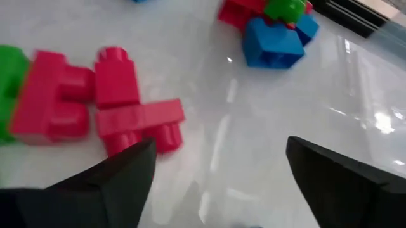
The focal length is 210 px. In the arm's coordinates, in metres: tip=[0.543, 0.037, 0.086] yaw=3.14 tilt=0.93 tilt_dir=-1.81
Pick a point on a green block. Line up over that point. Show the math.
Green block: pixel (9, 88)
Where the gripper would land: (188, 181)
Gap right in the picture ≈ -0.131 m
Gap up in the picture ≈ 0.045 m
Picture right, in the arm's axes = (cos(yaw), sin(yaw)) = (cos(3.14), sin(3.14)) = (-1.000, 0.002)
Picture up, in the arm's axes = (-sin(yaw), cos(yaw)) = (-0.002, -1.000)
Move = gap right × picture right + gap up × picture up = -0.131 × (-1.000, 0.002) + 0.045 × (-0.002, -1.000) = (0.131, -0.045) m
New position = tip + move = (0.543, 0.037) + (0.131, -0.045) = (0.674, -0.008) m
Length of the move = √(0.131² + (-0.045)²) = 0.139 m
Lined up before the move (within 0.02 m)? 0.139 ≥ 0.02, so no
